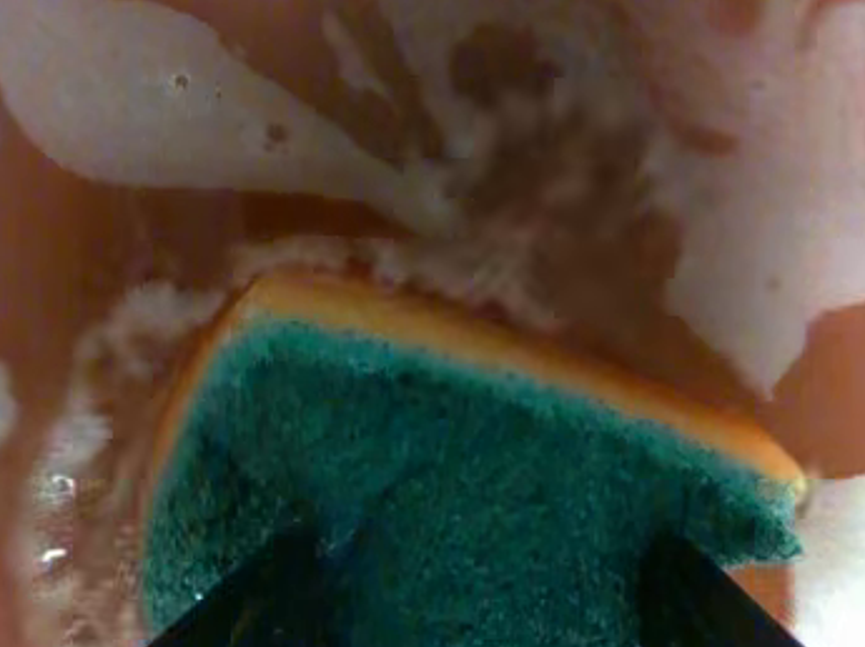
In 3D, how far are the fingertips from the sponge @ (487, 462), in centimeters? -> 1.6 centimeters.
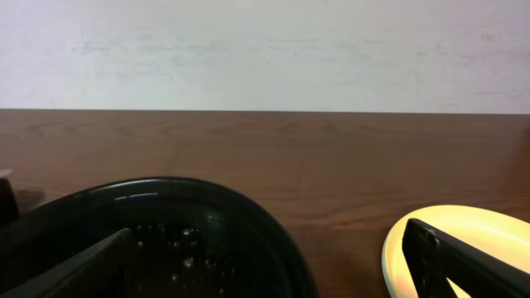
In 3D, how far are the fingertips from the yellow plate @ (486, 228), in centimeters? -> 31.2 centimeters.
